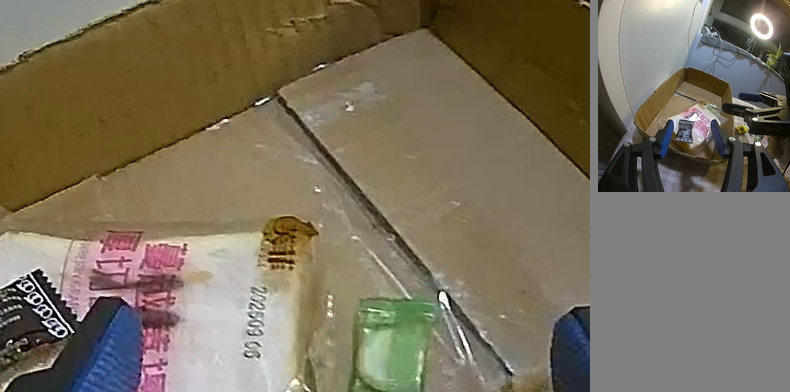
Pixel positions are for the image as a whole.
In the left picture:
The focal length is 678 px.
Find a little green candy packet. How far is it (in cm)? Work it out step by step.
Location: (390, 365)
Edge pixels: (351, 360), (428, 371)
Apparent size = √((428 − 351)² + (371 − 360)²) = 78 px
Actual size ≈ 2.4 cm
Depth = focal length × actual size / apparent size = 678 × 2.4 / 78 = 20.9 cm
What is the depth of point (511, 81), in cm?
27.1
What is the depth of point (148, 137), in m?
0.259
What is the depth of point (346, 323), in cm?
21.3
